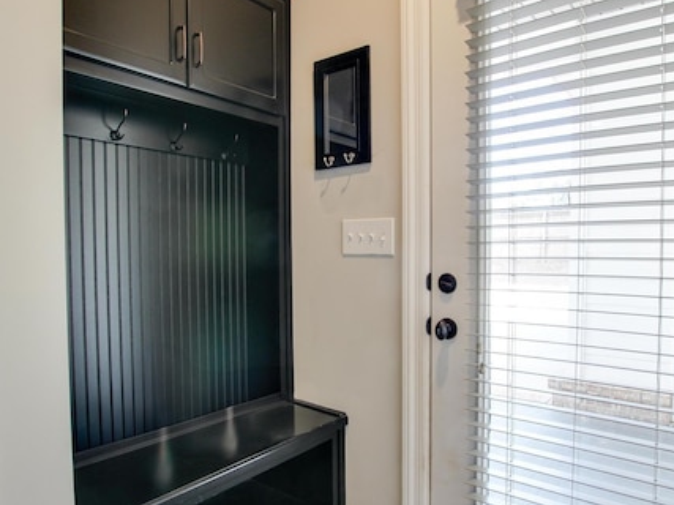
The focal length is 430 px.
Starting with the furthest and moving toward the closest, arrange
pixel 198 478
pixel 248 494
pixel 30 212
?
pixel 248 494
pixel 198 478
pixel 30 212

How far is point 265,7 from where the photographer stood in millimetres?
1699

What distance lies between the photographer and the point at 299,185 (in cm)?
176

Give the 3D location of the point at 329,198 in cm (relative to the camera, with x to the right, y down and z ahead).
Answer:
(-2, -20, 167)

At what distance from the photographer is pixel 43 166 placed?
82 cm

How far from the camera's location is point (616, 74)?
41.7 inches

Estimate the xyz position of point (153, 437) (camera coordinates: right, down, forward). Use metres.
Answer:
(-0.62, 0.64, 1.49)

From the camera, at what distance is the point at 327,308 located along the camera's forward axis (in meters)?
1.68

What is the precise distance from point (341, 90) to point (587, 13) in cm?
81

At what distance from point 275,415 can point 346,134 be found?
110 centimetres

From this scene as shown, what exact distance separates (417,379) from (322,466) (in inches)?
20.6

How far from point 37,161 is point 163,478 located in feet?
2.93

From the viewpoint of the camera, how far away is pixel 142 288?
1.54 metres

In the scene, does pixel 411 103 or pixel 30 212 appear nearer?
pixel 30 212

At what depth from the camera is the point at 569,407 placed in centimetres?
113

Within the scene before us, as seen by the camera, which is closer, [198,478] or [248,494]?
[198,478]

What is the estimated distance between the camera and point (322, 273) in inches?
66.8

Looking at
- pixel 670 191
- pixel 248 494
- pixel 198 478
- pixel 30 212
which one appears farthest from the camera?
pixel 248 494

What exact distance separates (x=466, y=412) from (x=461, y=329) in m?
0.26

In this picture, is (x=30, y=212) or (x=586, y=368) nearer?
(x=30, y=212)

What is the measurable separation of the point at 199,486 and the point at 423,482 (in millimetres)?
709

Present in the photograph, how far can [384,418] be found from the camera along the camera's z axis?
1.52m

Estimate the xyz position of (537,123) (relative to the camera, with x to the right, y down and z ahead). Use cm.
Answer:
(56, -35, 118)
